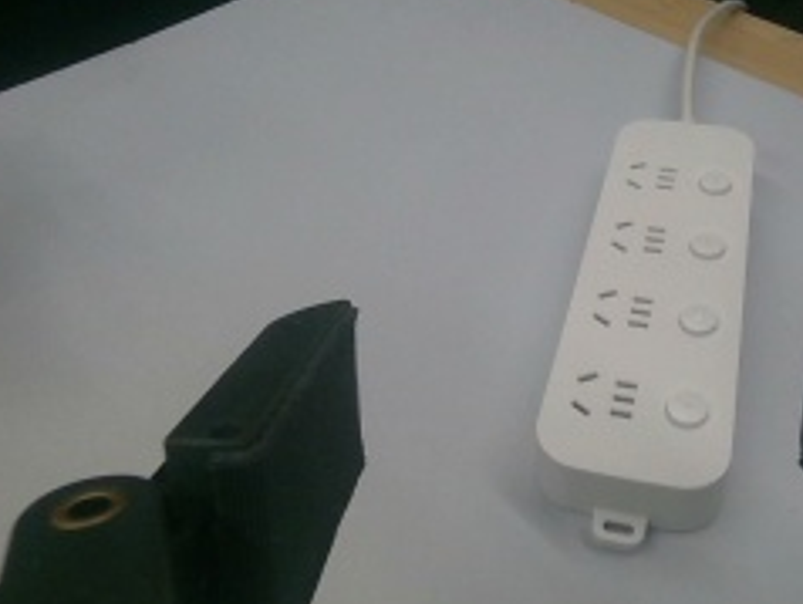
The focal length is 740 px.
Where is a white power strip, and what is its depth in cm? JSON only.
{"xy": [656, 332], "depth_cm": 28.1}
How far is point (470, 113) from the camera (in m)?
0.442
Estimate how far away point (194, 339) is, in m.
0.333
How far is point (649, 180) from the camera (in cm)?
34.1
